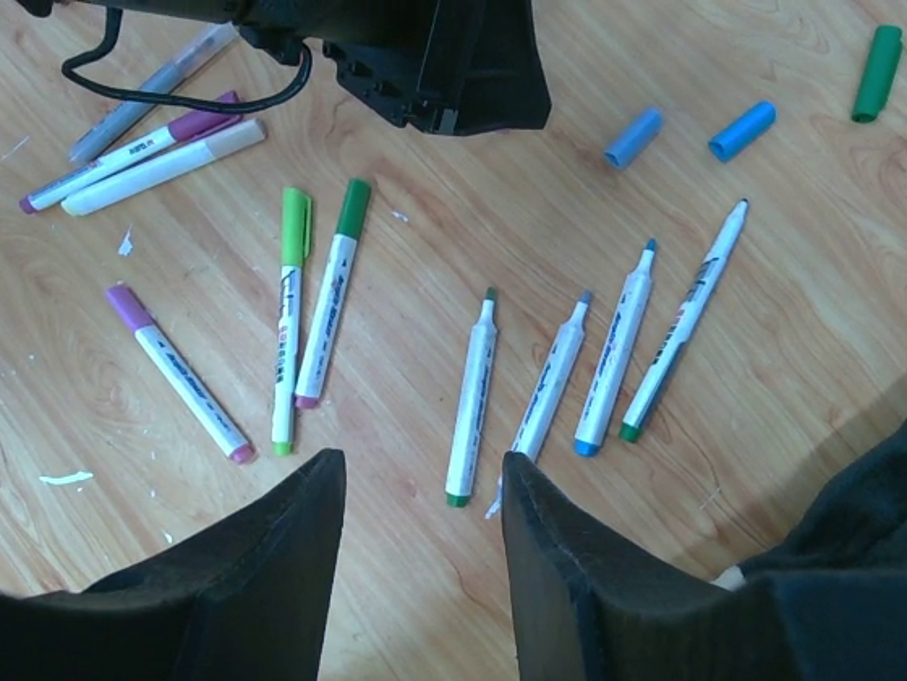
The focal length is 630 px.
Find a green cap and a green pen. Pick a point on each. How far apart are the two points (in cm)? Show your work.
Green cap: pixel (353, 209), depth ≈ 32.8 cm
Green pen: pixel (297, 218), depth ≈ 33.3 cm
Difference in the image plane ≈ 3.1 cm
Depth difference = 33.3 − 32.8 = 0.5 cm
Total distance = √(difference in the image plane² + depth difference²) = √(3.1² + 0.5²) = 3.1 cm
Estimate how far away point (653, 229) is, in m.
0.316
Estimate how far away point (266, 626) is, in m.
0.087
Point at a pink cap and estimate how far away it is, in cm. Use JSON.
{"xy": [120, 295], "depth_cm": 34.7}
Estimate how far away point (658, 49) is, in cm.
31.6
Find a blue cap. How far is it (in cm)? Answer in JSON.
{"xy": [753, 122], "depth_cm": 30.0}
